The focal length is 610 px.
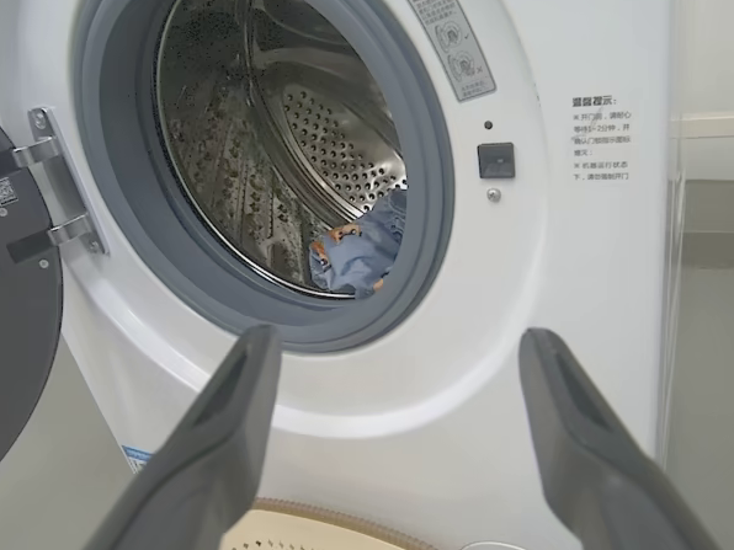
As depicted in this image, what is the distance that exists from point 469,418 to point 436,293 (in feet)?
0.329

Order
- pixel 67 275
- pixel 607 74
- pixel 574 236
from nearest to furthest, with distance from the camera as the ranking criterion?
pixel 607 74
pixel 574 236
pixel 67 275

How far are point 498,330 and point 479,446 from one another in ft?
0.334

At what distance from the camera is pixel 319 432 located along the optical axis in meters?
0.540

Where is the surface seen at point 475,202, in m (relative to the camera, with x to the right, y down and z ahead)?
(0.069, -0.046, 0.387)

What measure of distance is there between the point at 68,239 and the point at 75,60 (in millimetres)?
161

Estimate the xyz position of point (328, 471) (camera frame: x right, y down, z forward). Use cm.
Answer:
(-3.8, 18.4, 55.8)

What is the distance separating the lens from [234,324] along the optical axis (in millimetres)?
545

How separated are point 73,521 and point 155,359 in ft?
1.265

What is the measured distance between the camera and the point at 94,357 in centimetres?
64.7

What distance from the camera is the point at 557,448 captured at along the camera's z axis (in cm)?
8.4

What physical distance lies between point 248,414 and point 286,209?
0.762 meters

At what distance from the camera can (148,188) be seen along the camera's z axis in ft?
1.842

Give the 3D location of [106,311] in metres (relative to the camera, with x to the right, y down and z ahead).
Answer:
(-0.257, 0.037, 0.598)

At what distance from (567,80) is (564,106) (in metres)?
0.013

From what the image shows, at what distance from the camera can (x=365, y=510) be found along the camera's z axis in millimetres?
560

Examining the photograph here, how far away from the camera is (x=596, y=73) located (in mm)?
304

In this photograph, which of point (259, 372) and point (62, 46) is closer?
point (259, 372)

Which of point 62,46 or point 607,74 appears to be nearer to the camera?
point 607,74

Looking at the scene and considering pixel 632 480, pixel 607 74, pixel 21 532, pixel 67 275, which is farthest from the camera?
pixel 21 532

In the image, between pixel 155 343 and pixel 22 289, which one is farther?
pixel 155 343

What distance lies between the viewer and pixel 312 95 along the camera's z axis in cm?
81.9

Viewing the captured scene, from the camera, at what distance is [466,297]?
1.391 ft
